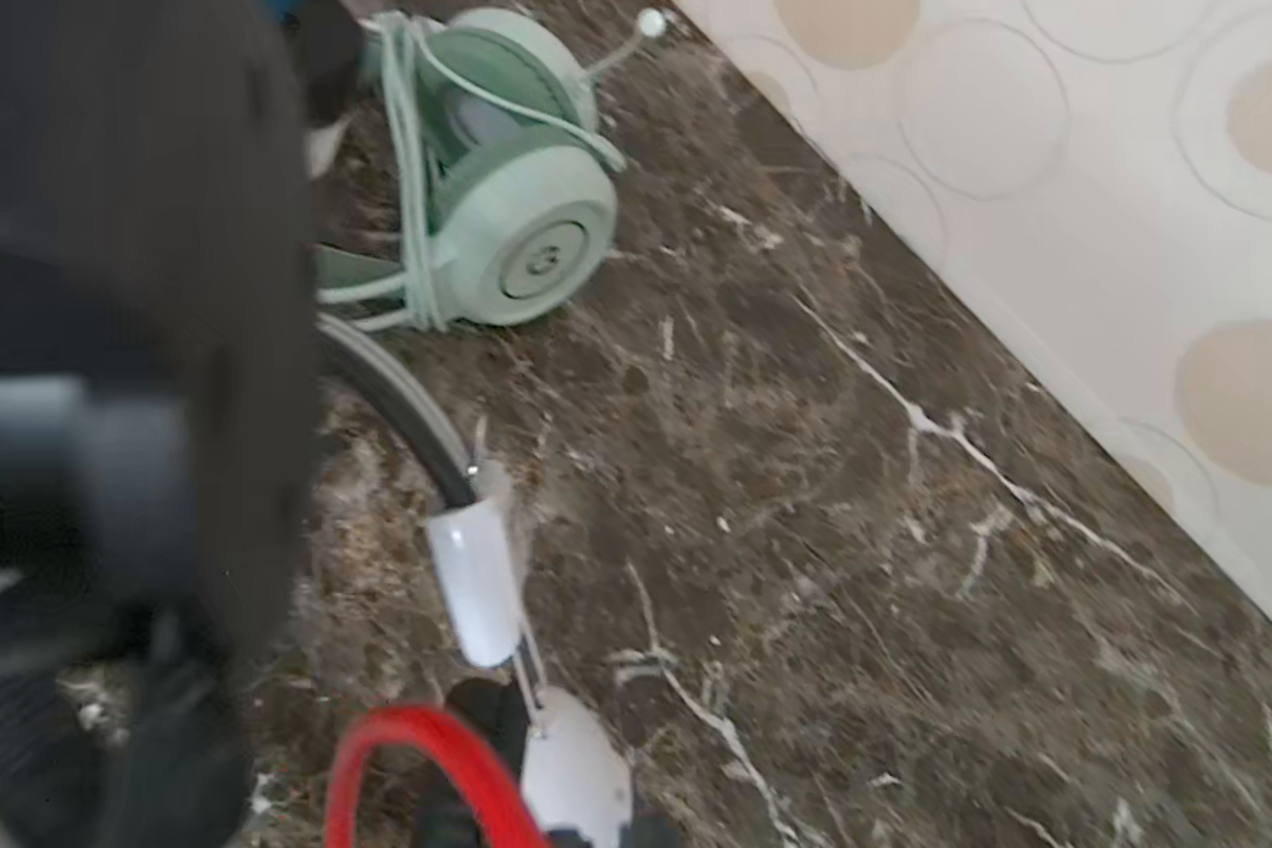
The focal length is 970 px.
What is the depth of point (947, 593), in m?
0.53
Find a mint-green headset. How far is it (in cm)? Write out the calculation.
Position in the image: (510, 205)
Endpoints: (455, 322), (517, 12)
Size in the image = √((517 − 455)² + (322 − 12)²) = 316 px
Physical size ≈ 15.1 cm
Distance from the camera = focal length × physical size / size in the image = 970 × 15.1 / 316 = 46.4 cm
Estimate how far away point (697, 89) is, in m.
0.65
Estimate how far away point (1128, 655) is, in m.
0.54
